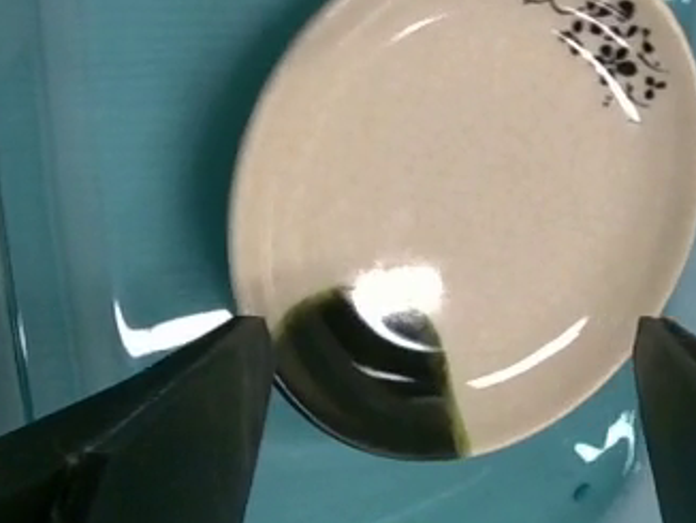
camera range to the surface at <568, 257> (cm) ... 25.5
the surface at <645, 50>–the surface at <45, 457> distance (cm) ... 19.9
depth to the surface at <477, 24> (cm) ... 21.2
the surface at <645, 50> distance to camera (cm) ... 23.1
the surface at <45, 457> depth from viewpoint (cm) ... 9.1
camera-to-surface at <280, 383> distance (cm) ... 22.0
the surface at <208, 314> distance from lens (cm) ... 23.2
